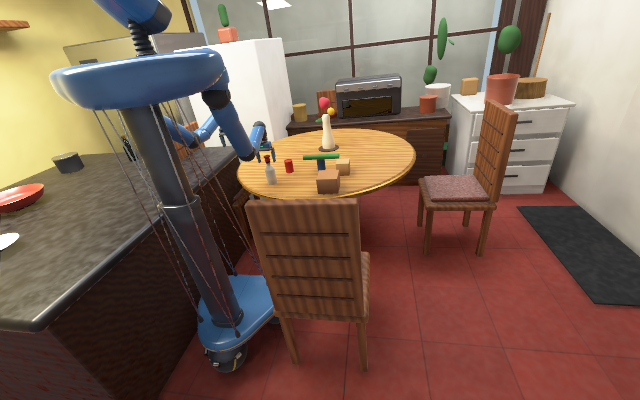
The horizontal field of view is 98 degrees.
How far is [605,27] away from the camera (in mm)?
2308

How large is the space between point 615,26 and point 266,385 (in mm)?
3638

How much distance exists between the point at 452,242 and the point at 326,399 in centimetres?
160.0

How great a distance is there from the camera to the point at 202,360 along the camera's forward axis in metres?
1.739

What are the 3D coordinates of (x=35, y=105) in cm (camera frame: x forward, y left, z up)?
(262.1, 267.1, 88.7)

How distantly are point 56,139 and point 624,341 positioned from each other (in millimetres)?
4706

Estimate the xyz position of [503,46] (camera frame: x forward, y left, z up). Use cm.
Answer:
(240.5, -158.1, 132.2)

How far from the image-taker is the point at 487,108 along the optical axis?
200.5 centimetres

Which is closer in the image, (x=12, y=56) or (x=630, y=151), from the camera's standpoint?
(x=630, y=151)

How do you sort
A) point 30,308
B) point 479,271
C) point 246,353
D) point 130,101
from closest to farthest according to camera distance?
1. point 130,101
2. point 30,308
3. point 246,353
4. point 479,271

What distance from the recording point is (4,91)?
2403 mm

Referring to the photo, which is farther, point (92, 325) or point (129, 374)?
point (129, 374)

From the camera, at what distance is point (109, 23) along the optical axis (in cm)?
336.6

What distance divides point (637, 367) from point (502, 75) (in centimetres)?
233.6

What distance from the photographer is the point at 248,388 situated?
156.4 cm

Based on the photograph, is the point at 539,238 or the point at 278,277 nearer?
the point at 278,277

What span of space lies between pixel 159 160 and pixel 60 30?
307.1cm

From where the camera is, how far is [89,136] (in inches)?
122.44

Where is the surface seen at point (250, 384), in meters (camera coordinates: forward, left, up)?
(1.581, 0.394, -1.045)

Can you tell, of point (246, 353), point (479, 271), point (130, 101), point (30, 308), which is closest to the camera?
point (130, 101)

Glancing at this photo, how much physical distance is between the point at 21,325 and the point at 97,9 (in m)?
3.779

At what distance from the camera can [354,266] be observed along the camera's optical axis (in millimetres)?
1143

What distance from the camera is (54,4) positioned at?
2790mm
